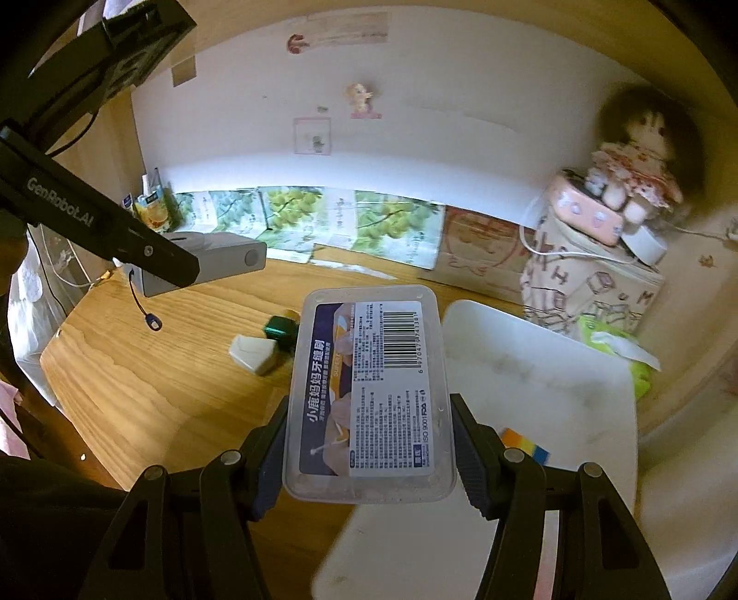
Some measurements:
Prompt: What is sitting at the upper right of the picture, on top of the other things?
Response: A doll with dark hair

Prompt: What's the camera's distance to the white bin at (576, 383)?
Response: Roughly 0.290m.

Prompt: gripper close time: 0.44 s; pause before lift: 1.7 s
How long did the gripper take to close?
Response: The gripper took 0.44 s to close.

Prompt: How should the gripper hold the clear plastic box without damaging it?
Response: Grip it gently by its opposite sides so that the thin plastic doesn't get crushed.

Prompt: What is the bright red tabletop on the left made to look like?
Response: It isn't red; it's light brown wood grain.

Prompt: Could you estimate how far the green tissue pack at (613, 350) is from the camera?
Response: Roughly 0.262m.

Prompt: How far is the point at (404, 449) from where the picture was taken?
Response: Roughly 0.088m.

